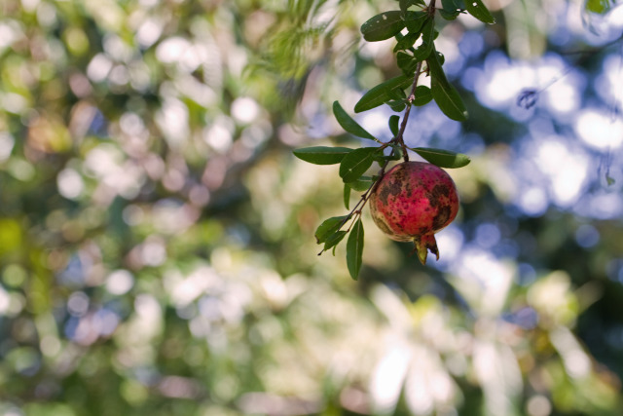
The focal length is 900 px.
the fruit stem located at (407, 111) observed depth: 70.1cm
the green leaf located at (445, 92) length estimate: 5.9cm
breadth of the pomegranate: 7.2cm
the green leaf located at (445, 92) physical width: 1.8cm
